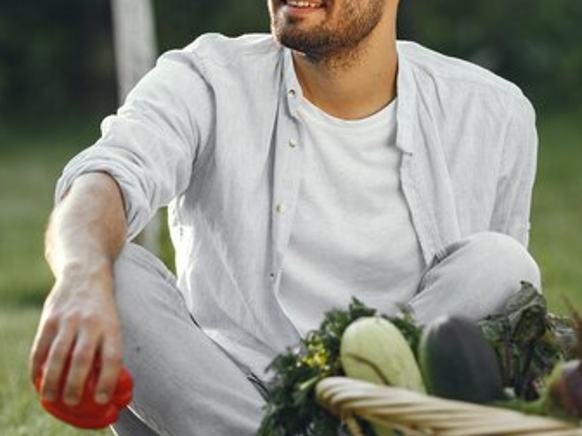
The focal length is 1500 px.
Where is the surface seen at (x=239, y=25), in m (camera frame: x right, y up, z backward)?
(-0.34, 1.29, -9.95)

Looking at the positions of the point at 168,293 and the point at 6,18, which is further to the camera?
the point at 6,18

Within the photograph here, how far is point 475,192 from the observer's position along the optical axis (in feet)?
10.3

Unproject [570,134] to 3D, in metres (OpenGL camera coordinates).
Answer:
(1.68, 0.51, -9.02)

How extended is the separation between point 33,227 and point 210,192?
394 centimetres

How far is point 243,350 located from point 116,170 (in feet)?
1.58

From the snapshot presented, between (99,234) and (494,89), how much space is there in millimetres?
1076

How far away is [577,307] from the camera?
496cm

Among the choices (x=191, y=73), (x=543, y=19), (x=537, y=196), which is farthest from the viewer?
(x=543, y=19)

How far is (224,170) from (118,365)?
79 cm

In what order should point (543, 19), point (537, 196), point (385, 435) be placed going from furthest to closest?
point (543, 19)
point (537, 196)
point (385, 435)

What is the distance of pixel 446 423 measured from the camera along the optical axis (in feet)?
7.02

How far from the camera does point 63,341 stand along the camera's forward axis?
7.39 ft

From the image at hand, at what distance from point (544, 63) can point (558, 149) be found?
1.82 m

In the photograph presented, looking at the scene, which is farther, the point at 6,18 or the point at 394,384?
the point at 6,18

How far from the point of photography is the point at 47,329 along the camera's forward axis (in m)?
2.28

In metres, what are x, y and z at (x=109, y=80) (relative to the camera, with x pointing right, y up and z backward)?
(-1.32, 1.00, -10.85)

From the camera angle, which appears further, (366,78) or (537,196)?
(537,196)

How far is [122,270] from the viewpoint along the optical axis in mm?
2595

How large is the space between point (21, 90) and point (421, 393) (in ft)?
29.4

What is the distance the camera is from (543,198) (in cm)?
717

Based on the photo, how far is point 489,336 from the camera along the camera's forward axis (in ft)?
8.44

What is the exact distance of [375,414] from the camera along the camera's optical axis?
2.20 meters
